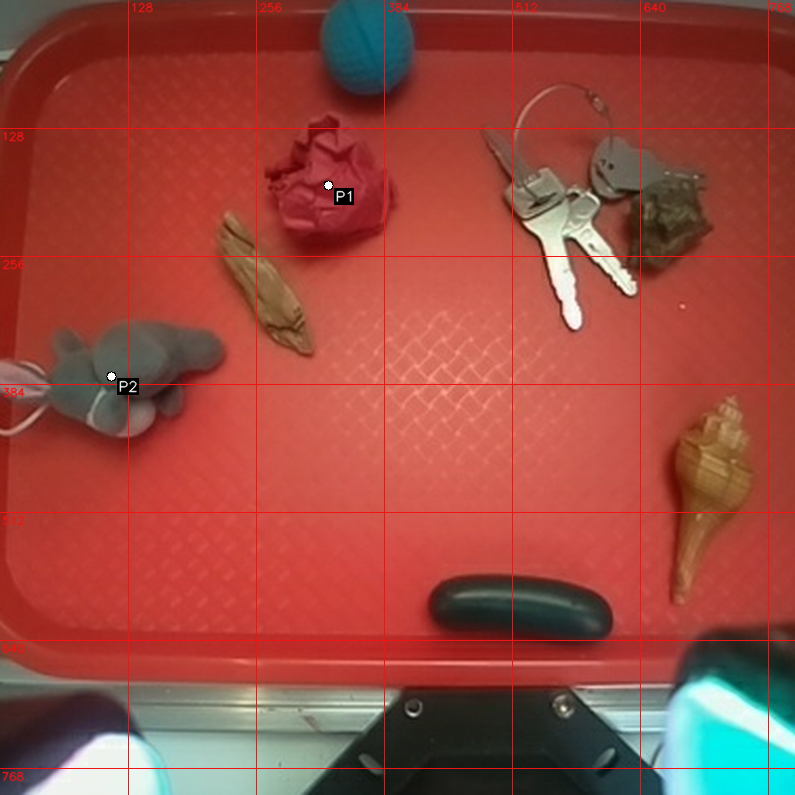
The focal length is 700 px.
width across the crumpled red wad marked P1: 5 cm.
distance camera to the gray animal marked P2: 26 cm.
